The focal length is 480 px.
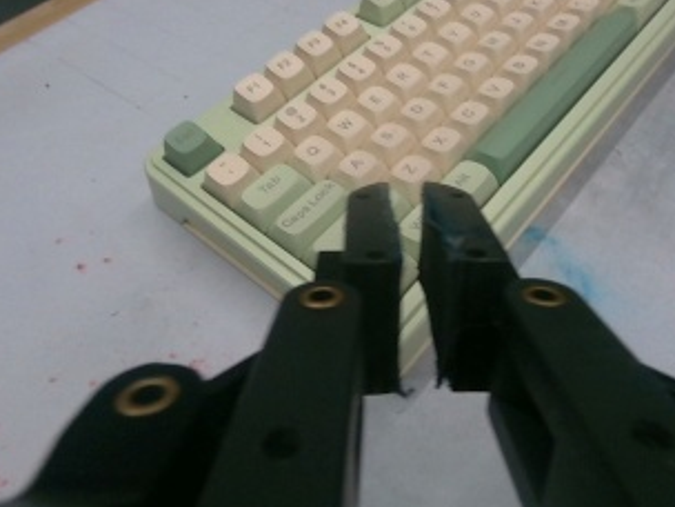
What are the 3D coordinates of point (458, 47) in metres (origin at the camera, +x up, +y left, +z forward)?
(0.095, -0.056, 0.219)

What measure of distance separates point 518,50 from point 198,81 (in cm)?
18.6

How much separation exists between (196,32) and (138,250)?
7.19 inches

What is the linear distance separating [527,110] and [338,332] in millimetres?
157

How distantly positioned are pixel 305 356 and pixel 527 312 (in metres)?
0.034

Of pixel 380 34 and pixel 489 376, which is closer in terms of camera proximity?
pixel 489 376

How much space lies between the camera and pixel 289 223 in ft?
0.573

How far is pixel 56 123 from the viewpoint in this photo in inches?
11.77

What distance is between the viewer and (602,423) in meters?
0.051

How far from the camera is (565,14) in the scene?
21.9 cm

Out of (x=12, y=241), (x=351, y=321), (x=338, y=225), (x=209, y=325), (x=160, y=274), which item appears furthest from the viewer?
(x=12, y=241)

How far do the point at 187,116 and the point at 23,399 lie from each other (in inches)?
6.34

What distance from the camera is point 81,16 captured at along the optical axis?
0.379m

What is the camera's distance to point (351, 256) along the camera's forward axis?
8.5 cm

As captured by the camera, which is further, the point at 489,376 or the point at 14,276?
the point at 14,276

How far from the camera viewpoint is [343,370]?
6.3 centimetres

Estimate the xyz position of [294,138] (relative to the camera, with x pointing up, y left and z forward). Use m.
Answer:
(0.047, 0.017, 0.201)

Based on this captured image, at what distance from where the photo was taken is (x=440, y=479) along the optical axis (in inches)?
5.65

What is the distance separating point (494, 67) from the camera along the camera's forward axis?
0.210m

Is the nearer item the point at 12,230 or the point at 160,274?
the point at 160,274

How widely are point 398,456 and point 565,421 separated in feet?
0.341

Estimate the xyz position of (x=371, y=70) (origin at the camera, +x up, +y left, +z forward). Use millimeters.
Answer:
(81, -16, 214)

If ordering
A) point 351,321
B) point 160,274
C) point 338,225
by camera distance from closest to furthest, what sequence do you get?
point 351,321
point 338,225
point 160,274
